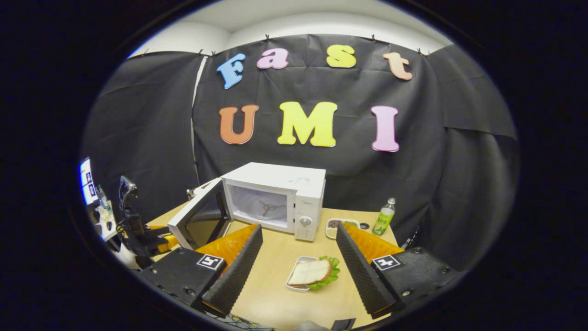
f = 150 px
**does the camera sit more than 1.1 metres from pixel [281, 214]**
no

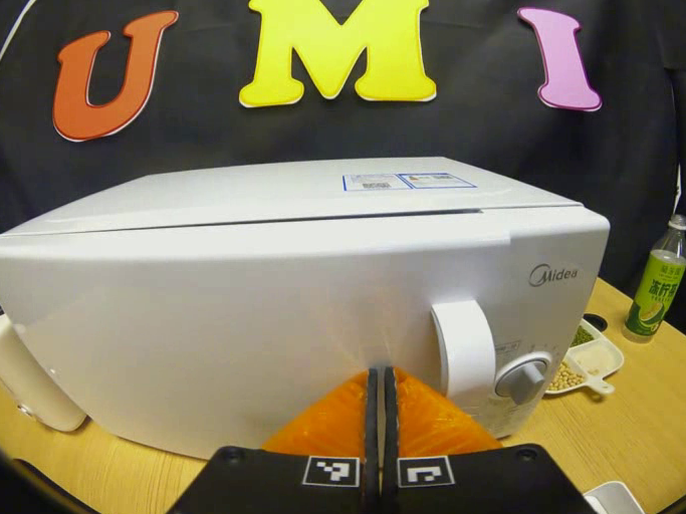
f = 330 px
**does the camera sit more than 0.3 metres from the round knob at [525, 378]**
no

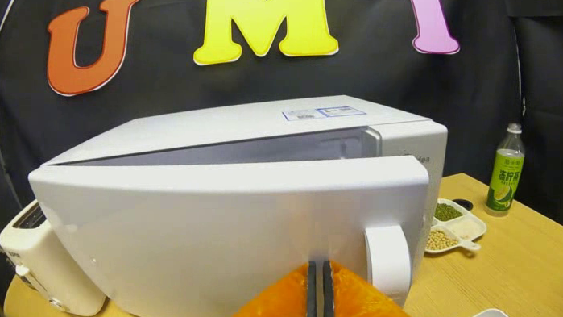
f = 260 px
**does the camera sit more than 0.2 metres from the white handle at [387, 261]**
no

